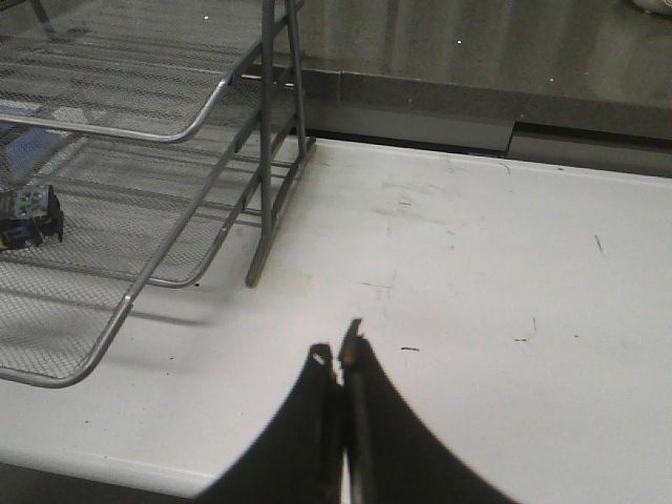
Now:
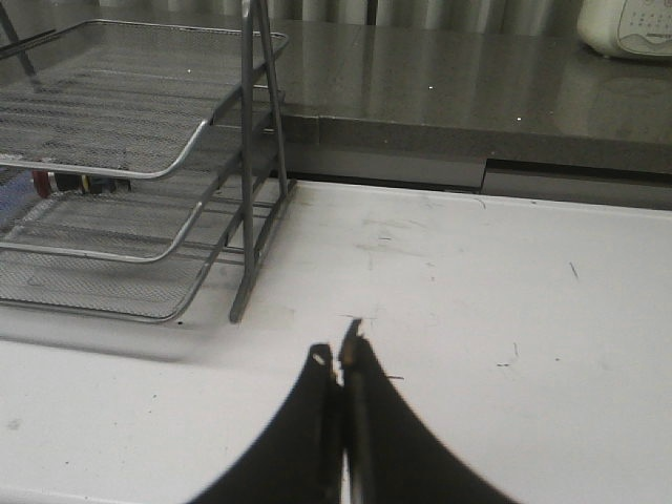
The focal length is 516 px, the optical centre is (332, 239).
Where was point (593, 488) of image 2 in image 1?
[606, 468]
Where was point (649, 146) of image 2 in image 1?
out of view
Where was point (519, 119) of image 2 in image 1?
[551, 79]
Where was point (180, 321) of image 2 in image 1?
[196, 284]
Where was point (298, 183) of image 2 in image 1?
[317, 141]
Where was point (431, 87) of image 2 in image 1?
[459, 42]
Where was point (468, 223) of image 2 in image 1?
[491, 189]
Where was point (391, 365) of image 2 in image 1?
[406, 336]
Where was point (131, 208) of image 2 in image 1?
[147, 164]
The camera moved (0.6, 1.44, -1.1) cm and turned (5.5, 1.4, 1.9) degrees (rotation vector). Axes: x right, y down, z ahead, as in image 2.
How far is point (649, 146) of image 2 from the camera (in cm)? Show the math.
In image 1: out of view, so can't triangulate
Depth by eye ~ 62.3 cm
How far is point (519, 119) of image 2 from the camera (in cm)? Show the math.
In image 1: (551, 79)
Lens distortion: small
Corrected for the turn = (551, 79) rotated by (-5.5, -1.4, -1.9) degrees = (527, 127)
Parallax in x = 527 - 519 = 8 px, too small to triangulate
Depth by eye ~ 67.6 cm
